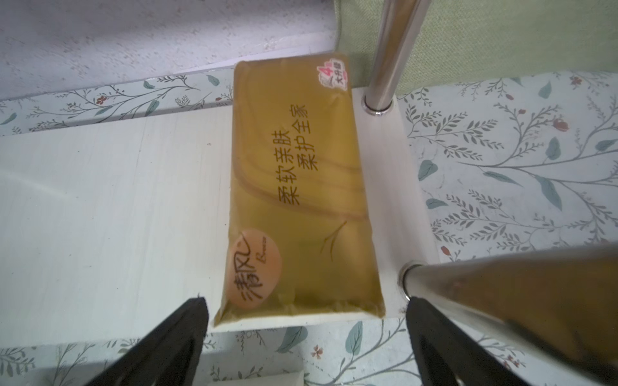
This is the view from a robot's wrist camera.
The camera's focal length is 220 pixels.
Operator: Alignment to the outer gold pack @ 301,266, two components please: lateral and vertical.
Robot: Left: 0.1 inches / up: 0.6 inches
Operator: How far must the fingertips go to be at the white board @ 114,193?
A. 8.8 inches
B. 26.7 inches
C. 15.4 inches
Robot: A. 8.8 inches
